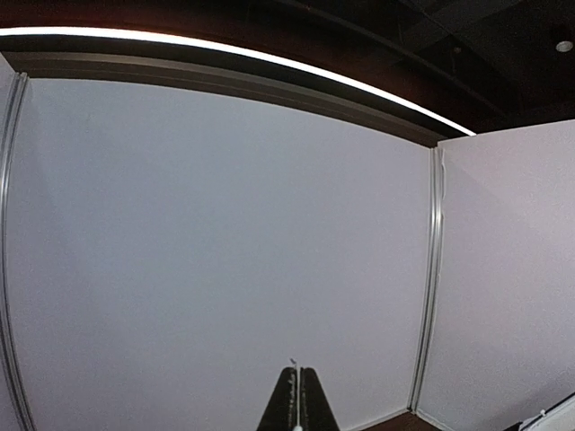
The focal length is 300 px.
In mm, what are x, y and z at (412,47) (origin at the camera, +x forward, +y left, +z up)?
(2170, -1012, 1534)

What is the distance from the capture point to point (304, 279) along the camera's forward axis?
29.41 inches

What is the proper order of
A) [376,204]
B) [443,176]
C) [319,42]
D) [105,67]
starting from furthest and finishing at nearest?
[319,42], [105,67], [443,176], [376,204]

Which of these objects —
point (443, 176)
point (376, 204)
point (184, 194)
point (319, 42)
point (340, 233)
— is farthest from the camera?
point (319, 42)

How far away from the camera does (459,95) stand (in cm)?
325.3

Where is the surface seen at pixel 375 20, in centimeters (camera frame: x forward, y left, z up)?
(213.4, -68.4, 175.9)

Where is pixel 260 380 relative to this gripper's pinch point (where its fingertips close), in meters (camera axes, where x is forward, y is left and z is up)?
(0.600, 0.088, -0.339)

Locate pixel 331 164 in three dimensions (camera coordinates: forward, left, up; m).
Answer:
(0.783, -0.096, 0.159)

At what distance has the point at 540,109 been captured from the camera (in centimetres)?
254.7

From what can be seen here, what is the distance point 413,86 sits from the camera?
9.809 feet

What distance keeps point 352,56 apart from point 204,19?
1.447 m

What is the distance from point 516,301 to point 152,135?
3.309ft

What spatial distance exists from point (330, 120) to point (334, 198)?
0.701ft

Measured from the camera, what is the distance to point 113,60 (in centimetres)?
204.0

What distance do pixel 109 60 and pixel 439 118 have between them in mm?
3270

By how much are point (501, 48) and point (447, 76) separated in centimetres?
63.0

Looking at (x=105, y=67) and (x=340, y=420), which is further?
(x=105, y=67)

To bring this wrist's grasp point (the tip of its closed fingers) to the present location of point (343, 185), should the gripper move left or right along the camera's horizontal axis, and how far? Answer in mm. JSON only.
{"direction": "right", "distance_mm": 128}

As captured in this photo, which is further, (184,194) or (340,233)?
(340,233)

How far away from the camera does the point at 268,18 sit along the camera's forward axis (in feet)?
7.602

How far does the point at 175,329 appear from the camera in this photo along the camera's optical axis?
1.991 feet

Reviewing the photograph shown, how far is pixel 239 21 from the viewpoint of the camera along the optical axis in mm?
2207

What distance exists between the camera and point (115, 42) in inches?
73.68

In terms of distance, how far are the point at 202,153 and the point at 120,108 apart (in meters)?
0.216

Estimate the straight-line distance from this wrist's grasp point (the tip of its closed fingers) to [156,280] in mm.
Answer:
584

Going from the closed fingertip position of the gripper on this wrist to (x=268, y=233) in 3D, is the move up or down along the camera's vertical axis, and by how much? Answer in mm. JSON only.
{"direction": "up", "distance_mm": 32}

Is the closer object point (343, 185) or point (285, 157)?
point (285, 157)
